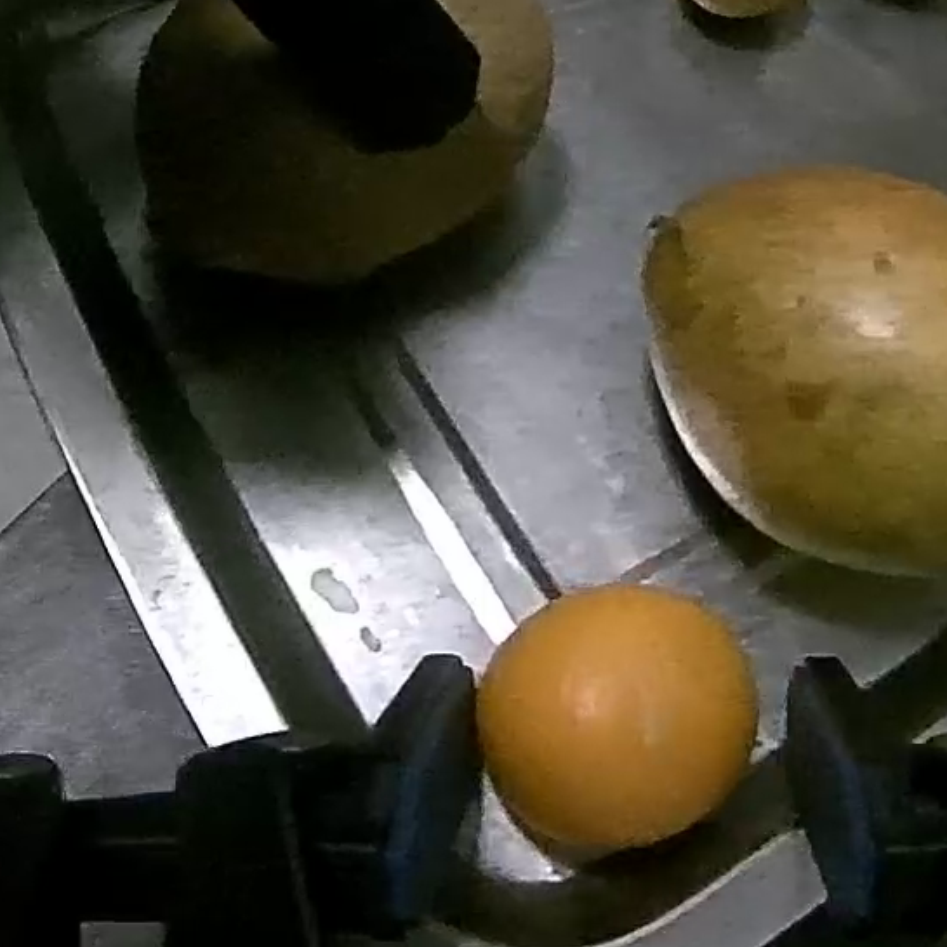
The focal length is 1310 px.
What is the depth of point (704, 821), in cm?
17.4
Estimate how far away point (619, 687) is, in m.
0.152
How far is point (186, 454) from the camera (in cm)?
18.4
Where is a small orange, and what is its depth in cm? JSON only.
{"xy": [615, 713], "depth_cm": 15.1}
